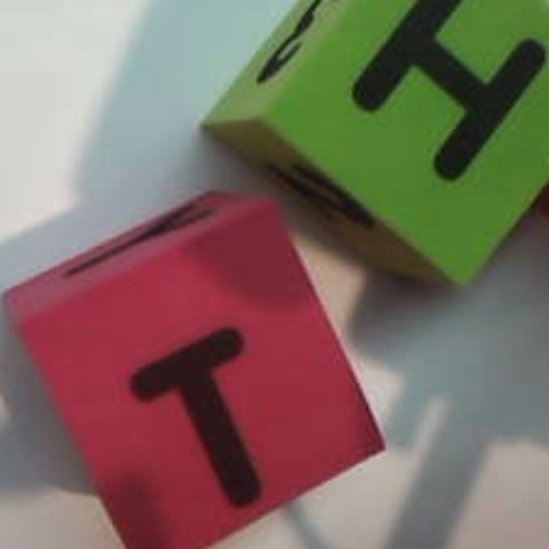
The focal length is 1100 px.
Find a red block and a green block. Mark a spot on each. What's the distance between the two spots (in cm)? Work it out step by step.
Red block: at (181, 342), depth: about 19.1 cm
Green block: at (420, 91), depth: about 19.8 cm
Gap across the image: about 6.1 cm
Depth gap = 19.8 - 19.1 = 0.7 cm
Distance = sqrt(gap across the image^2 + depth gap^2) = sqrt(6.1^2 + 0.7^2) = 6.1 cm
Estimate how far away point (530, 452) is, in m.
0.262
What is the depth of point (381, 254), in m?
0.230
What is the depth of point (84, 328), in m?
0.187
